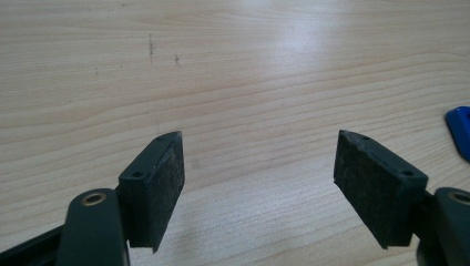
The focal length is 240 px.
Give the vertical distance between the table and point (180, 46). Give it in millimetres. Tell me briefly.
Its height is 0 mm.
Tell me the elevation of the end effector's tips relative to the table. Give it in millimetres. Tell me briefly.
The drop is 43 mm.
